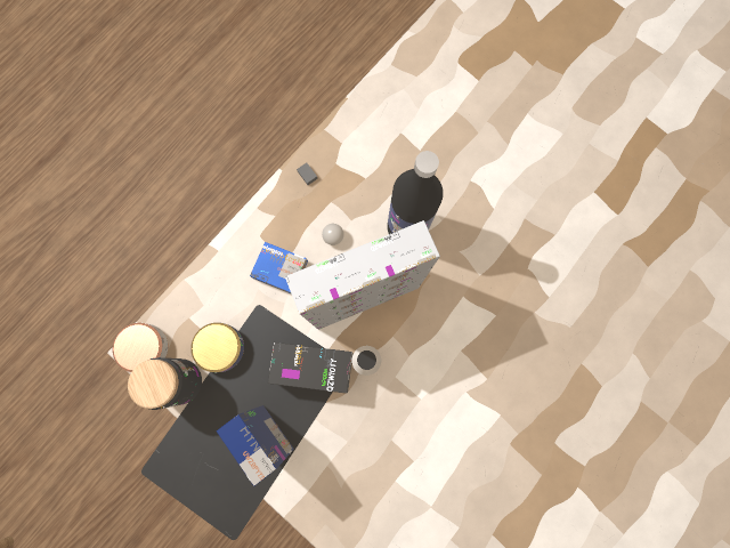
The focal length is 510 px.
Of the ball located at 332,234 and the surface at 441,193, which one is farther from the camera?
[1] the ball located at 332,234
[2] the surface at 441,193
1
In this picture, how far from the camera is the surface at 84,408?
[1] 246.2 cm
[2] 155.5 cm
2
Depth of the can located at 138,345 from the viewer?
[1] 665.3 cm
[2] 171.3 cm
[3] 87.0 cm
[4] 337.6 cm
3
How far does the camera sit from the bottle located at 366,360?
[1] 304.6 cm
[2] 598.7 cm
[3] 78.9 cm
[4] 155.0 cm
3
Give the depth of the surface at 286,438 relative to the camera.
[1] 510.6 cm
[2] 283.5 cm
[3] 87.4 cm
[4] 157.4 cm
3
What distance separates the surface at 341,377 from the camera?
[1] 82.7 cm
[2] 40.1 cm
[3] 19.4 cm
[4] 170.5 cm
1
What distance separates the surface at 256,267 from the camera?
[1] 90.1 cm
[2] 306.6 cm
[3] 166.2 cm
1
